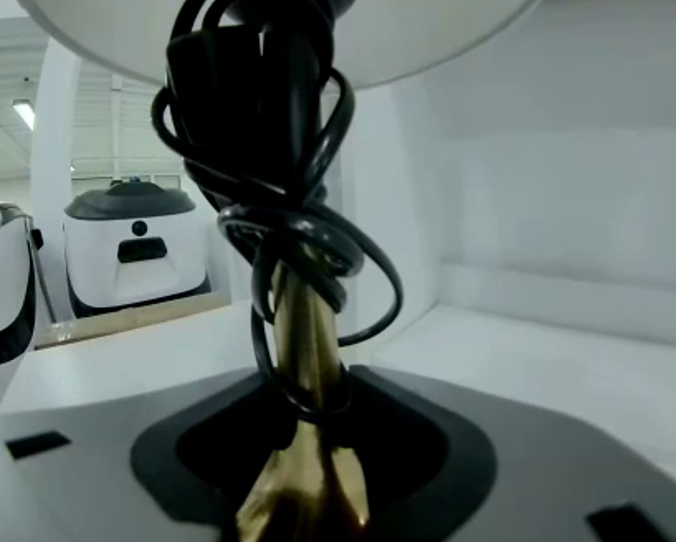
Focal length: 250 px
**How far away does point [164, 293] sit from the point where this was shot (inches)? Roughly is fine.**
29 in

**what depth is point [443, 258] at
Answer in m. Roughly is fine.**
0.39 m

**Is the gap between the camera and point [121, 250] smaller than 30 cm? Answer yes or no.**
No

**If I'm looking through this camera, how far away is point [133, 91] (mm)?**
1900 mm

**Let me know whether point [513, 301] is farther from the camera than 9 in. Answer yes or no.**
Yes

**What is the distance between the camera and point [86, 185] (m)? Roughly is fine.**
2.28 m

